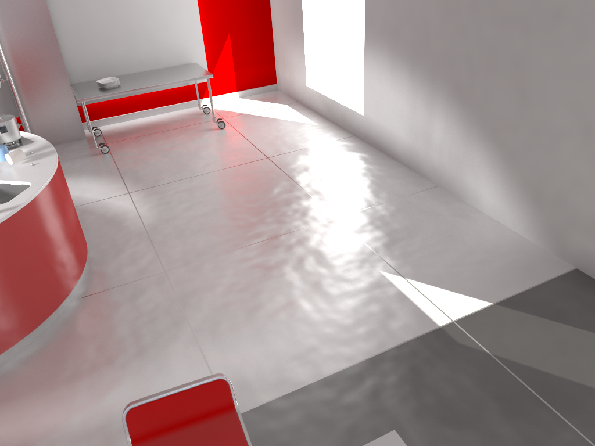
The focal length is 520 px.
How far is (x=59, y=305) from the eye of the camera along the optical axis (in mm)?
3505

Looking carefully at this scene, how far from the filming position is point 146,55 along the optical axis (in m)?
6.40

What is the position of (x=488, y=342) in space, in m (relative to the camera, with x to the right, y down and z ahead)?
(1.15, 0.72, 3.11)

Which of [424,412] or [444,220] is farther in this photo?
[444,220]

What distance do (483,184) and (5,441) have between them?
3.76 meters

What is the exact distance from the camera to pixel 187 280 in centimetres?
383

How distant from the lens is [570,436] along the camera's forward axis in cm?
254

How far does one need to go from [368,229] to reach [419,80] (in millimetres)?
1492

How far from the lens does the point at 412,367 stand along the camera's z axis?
2.98 m

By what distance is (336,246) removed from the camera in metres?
4.08

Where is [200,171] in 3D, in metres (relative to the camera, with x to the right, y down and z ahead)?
(-1.03, -0.54, 5.43)

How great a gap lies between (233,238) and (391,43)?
2391mm

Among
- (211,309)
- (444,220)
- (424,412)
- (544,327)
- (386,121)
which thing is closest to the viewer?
(424,412)

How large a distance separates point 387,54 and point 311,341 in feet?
10.1

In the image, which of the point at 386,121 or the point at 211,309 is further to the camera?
the point at 386,121

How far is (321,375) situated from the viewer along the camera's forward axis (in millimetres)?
2970

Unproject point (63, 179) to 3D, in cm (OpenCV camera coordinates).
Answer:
(-170, -31, 374)

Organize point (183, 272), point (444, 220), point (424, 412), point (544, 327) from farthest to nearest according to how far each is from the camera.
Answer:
point (444, 220) → point (183, 272) → point (544, 327) → point (424, 412)

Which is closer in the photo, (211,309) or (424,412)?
(424,412)

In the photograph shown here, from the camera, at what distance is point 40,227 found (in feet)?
10.8

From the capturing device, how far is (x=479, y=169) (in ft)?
14.0

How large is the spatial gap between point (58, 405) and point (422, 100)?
3.74 m

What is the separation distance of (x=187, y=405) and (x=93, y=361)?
1.59 metres
